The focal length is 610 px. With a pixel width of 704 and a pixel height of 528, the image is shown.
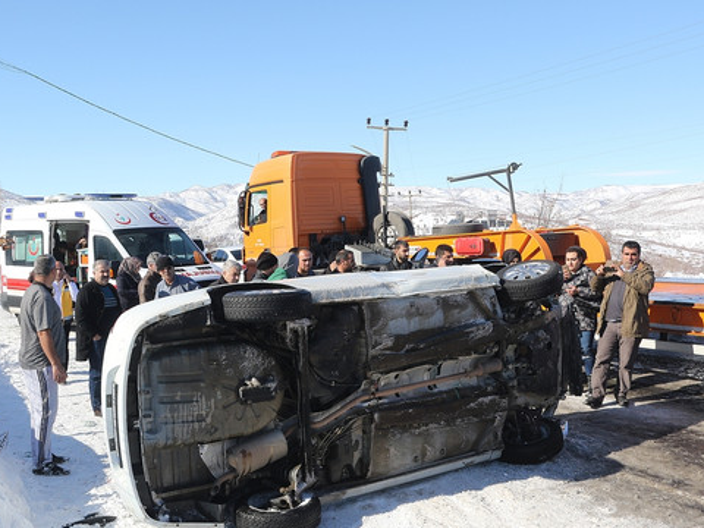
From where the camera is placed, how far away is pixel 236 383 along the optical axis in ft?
12.9

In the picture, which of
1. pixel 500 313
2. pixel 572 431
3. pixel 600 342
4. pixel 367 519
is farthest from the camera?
pixel 600 342

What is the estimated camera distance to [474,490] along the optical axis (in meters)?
4.70

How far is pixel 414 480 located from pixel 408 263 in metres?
4.56

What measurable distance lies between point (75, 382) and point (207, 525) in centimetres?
537

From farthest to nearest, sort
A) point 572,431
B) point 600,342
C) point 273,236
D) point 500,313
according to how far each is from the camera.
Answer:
1. point 273,236
2. point 600,342
3. point 572,431
4. point 500,313

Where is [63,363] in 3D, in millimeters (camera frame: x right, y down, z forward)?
(-2600, 893, 5343)

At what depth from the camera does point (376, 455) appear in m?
4.45

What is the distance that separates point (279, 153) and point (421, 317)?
8.23 metres

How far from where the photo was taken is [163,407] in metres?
3.74

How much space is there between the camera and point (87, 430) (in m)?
6.24

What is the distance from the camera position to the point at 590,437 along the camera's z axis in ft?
19.6

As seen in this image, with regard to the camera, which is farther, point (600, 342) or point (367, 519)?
point (600, 342)

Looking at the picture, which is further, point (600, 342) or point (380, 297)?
point (600, 342)

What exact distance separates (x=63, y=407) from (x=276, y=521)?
4.43 m

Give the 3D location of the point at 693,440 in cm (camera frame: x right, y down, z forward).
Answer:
(319, 166, 590)

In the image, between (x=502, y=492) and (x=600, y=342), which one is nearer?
(x=502, y=492)

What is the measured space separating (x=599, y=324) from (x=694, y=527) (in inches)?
137

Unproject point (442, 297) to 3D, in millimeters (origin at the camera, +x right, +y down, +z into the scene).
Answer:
(698, 257, 4781)

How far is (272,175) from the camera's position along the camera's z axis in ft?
38.0

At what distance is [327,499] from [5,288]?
10.1 metres

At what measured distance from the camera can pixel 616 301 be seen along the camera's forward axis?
7162 mm

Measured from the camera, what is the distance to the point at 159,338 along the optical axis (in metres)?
3.83
